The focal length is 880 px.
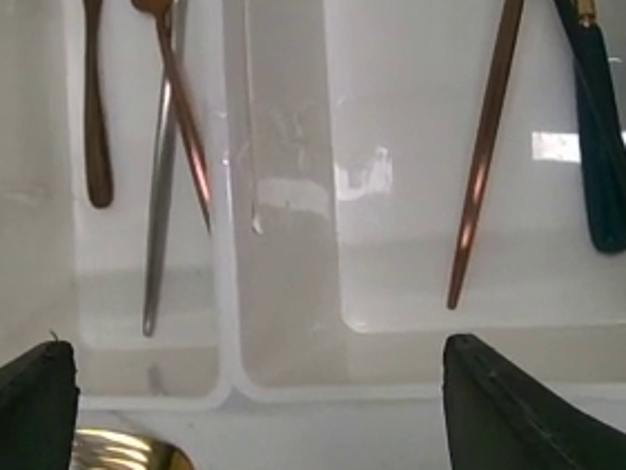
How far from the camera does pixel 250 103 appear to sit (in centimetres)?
30.7

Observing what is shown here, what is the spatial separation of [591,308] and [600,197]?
4.2cm

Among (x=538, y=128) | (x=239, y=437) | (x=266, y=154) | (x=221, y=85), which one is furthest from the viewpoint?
(x=239, y=437)

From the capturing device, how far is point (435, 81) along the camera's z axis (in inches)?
13.95

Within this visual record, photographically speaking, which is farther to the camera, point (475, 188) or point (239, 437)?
point (239, 437)

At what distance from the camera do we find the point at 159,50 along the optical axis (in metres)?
0.408

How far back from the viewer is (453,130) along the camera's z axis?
351mm

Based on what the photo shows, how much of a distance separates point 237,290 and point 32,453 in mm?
167

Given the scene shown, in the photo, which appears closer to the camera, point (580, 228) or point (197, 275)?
point (580, 228)

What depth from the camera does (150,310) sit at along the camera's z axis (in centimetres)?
40.4

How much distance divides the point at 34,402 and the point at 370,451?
0.263m

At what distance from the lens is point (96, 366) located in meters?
0.410

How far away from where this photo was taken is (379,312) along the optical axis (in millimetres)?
361

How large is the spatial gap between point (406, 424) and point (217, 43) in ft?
0.567

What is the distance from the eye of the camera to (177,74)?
39.7 cm

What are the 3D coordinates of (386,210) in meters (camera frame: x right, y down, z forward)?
(0.030, -0.010, 0.361)

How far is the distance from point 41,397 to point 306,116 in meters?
0.237

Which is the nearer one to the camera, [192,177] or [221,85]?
[221,85]

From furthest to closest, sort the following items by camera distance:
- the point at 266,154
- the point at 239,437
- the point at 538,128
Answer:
the point at 239,437 > the point at 538,128 > the point at 266,154

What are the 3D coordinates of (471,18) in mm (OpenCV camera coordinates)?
(62, -85, 350)

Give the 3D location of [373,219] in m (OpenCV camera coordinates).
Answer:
(0.024, -0.006, 0.363)

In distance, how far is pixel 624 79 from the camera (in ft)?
1.055

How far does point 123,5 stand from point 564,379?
275 mm
